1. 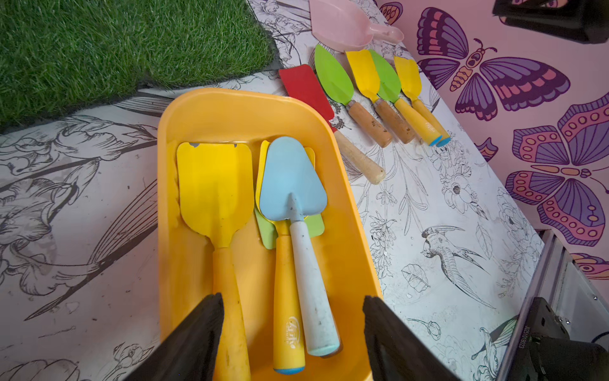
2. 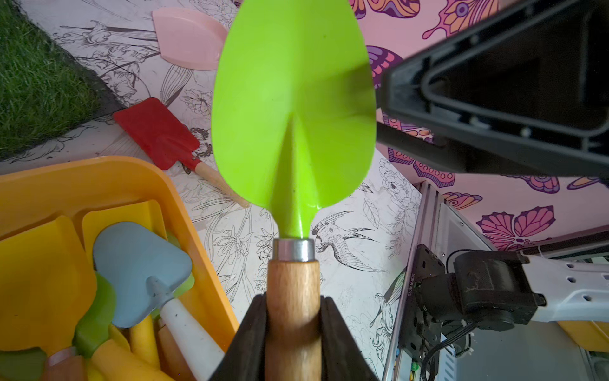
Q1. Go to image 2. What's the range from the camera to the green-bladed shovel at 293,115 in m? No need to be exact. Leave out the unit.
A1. 0.09

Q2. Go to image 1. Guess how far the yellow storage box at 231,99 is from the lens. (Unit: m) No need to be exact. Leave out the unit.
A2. 0.20

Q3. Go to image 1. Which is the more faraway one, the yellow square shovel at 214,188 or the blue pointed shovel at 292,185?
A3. blue pointed shovel

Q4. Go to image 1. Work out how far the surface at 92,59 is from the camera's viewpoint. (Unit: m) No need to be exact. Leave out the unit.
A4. 0.19

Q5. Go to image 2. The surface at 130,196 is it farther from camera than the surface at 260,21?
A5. yes

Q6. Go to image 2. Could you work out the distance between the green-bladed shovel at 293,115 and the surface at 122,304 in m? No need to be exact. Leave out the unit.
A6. 0.22

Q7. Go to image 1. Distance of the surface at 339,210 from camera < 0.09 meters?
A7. no

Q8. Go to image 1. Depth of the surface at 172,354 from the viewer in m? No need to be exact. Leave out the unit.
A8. 0.06

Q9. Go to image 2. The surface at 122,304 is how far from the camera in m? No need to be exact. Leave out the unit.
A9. 0.19

